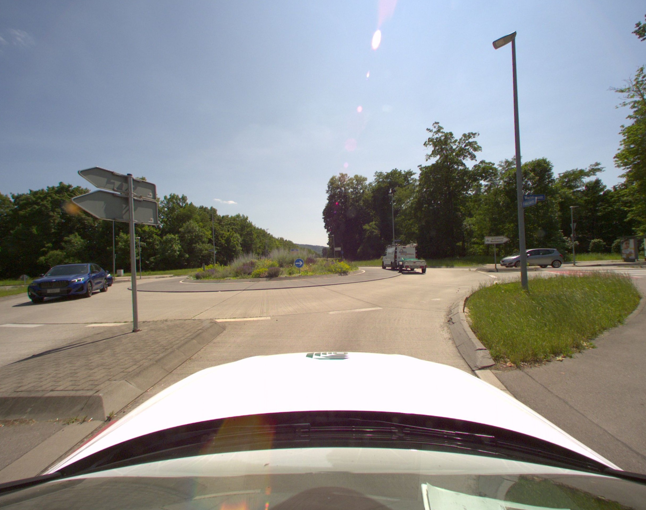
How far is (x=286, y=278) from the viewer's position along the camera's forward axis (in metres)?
14.8

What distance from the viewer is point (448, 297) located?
27.2 ft

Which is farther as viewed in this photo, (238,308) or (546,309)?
(238,308)

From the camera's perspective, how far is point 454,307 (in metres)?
6.52

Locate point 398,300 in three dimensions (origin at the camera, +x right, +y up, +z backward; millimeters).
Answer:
(2402, -1443, -8241)

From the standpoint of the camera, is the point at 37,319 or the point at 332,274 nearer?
the point at 37,319

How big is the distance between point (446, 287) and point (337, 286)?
15.2ft

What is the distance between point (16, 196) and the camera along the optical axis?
50.7 meters

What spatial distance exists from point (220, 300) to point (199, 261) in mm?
51605

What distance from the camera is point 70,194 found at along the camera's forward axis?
48.1m

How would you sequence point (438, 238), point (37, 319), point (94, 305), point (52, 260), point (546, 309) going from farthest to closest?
point (52, 260)
point (438, 238)
point (94, 305)
point (37, 319)
point (546, 309)

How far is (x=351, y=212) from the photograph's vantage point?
60501 mm

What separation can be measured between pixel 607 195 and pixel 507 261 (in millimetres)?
34211

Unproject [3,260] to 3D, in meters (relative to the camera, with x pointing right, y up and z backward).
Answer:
(-56.44, -0.98, -45.43)

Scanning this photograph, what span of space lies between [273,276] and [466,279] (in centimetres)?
1058

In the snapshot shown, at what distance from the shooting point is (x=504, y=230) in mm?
33894

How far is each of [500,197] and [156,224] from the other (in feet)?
149

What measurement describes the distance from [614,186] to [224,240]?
74.5 meters

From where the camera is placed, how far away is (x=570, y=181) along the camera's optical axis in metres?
41.7

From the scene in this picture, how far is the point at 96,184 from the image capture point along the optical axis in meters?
4.43

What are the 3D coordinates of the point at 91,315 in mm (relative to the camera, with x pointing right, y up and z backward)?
(-6933, -1779, -7691)

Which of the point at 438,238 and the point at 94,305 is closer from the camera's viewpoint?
the point at 94,305

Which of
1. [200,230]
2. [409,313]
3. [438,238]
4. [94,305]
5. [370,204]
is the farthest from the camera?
[370,204]
